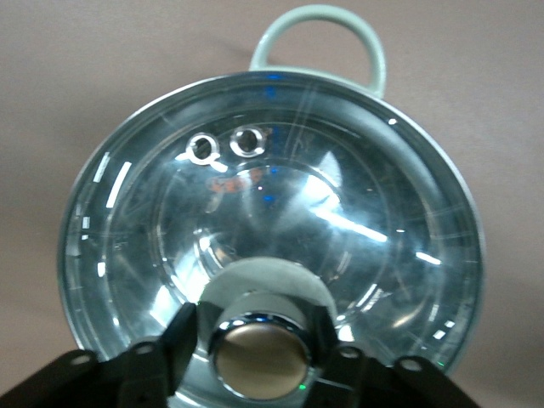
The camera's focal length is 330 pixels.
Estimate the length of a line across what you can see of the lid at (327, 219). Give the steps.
Physical size ≈ 21.5 cm
Edge pixels: (66, 211), (478, 224)
Apparent size = √((478 - 66)² + (224 - 211)²) = 412 px
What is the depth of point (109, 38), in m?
0.28
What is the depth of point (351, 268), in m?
0.22
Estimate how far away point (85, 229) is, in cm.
17.9
